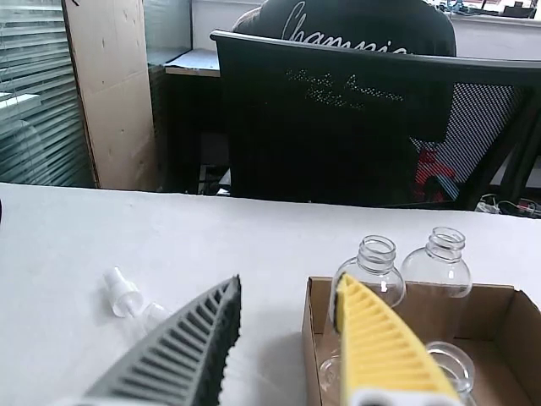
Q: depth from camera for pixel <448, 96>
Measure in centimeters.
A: 62.2 centimeters
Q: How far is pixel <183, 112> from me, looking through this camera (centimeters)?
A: 207.5 centimeters
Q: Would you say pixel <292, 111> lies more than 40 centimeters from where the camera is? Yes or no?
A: yes
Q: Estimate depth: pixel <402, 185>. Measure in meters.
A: 0.754 meters
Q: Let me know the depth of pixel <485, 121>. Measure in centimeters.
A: 66.1 centimeters
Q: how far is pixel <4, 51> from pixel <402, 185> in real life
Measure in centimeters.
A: 103.3 centimeters
